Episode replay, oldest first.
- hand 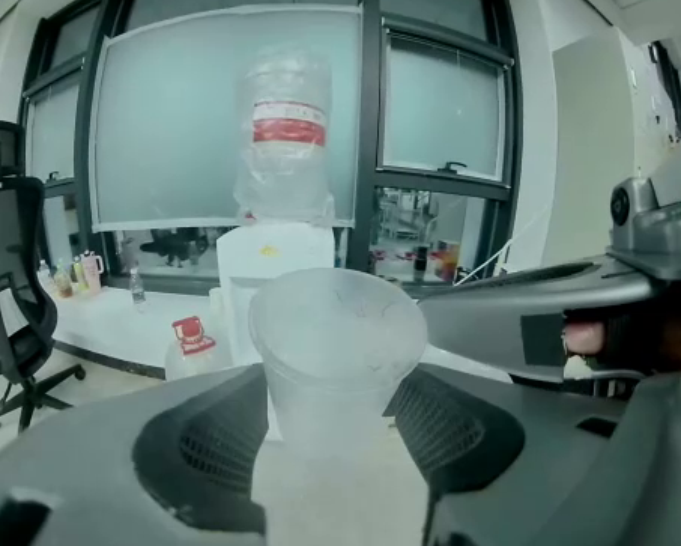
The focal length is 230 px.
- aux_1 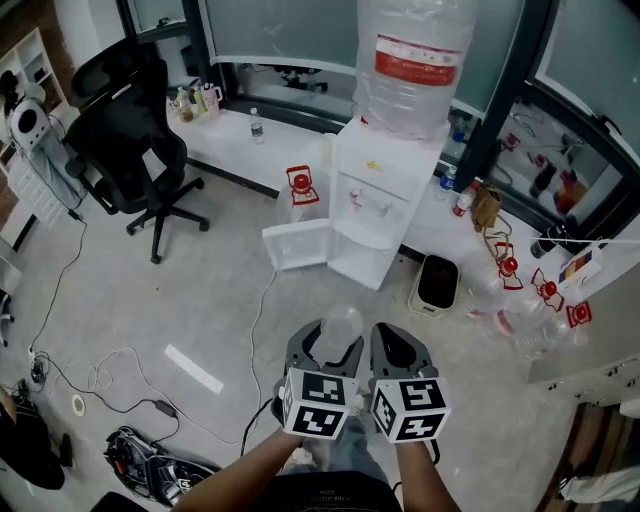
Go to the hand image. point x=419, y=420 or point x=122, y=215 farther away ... Point x=122, y=215
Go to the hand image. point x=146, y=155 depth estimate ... 0.899 m
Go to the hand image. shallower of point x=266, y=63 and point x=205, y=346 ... Point x=266, y=63
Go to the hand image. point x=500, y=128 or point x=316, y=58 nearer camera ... Point x=316, y=58
